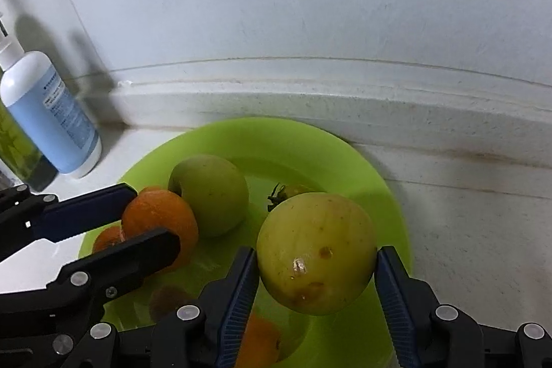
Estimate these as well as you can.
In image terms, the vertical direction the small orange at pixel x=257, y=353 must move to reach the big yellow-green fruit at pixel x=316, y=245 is up.
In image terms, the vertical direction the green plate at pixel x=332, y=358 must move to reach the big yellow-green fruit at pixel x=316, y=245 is up.
